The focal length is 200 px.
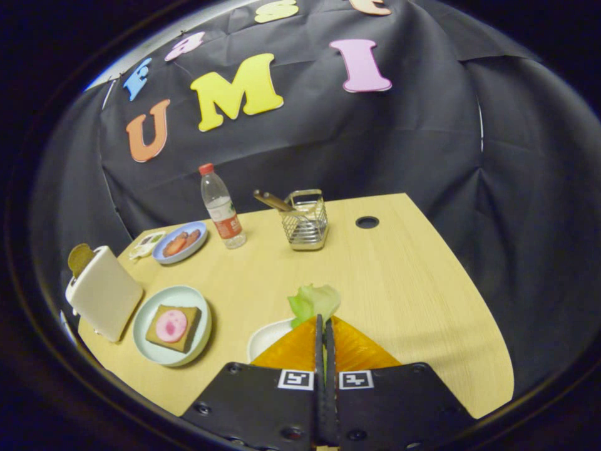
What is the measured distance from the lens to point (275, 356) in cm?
8.3

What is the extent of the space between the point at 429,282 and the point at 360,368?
27.0 cm

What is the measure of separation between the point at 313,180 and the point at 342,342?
2.227ft

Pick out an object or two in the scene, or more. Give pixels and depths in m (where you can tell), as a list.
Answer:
- desk [399,282]: 0.289 m
- white tray [266,338]: 0.235 m
- leafy greens [314,302]
- blue dish [179,243]: 0.532 m
- pale green plate [200,335]: 0.248 m
- wire basket [305,222]

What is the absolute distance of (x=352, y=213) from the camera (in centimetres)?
52.9

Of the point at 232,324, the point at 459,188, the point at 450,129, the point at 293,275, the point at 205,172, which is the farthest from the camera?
the point at 459,188

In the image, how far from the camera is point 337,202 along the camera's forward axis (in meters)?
0.608

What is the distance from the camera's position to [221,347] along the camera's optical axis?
9.27 inches

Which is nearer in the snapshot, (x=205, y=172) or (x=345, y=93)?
(x=205, y=172)

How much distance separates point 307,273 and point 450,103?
0.784 meters

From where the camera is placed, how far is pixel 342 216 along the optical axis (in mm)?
532

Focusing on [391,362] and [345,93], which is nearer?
[391,362]

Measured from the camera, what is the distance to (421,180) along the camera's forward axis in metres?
0.644

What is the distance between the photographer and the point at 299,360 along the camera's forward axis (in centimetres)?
8.0

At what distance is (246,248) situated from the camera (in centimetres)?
49.1

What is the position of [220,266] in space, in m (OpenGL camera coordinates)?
(-0.191, -0.108, -0.440)

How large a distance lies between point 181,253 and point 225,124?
0.550 m

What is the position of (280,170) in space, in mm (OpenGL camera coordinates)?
(-77, 229, -714)
